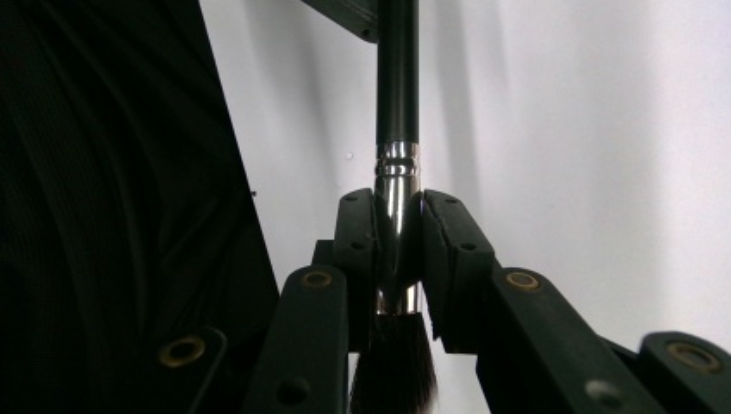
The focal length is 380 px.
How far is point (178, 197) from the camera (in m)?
0.279
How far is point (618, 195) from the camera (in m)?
0.175
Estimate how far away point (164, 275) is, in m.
0.289
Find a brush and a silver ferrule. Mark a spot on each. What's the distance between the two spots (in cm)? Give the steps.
Brush: pixel (393, 382), depth ≈ 7.9 cm
Silver ferrule: pixel (397, 166), depth ≈ 8.5 cm
Offset across the image ≈ 4.6 cm
Depth offset = 8.5 − 7.9 = 0.6 cm
Distance = √(offset across the image² + depth offset²) = √(4.6² + 0.6²) = 4.6 cm
